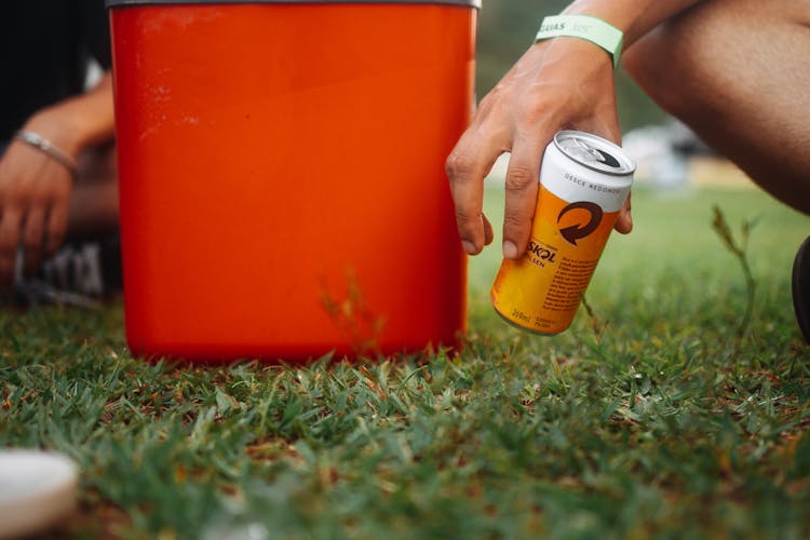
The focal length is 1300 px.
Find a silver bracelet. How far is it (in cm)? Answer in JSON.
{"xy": [48, 149], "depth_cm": 99.3}
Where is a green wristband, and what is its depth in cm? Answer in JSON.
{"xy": [584, 32], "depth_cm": 83.7}
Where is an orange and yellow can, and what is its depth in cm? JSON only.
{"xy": [564, 232], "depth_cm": 78.6}
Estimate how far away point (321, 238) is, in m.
0.860
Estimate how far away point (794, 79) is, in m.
0.880
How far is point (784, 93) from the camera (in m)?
0.882
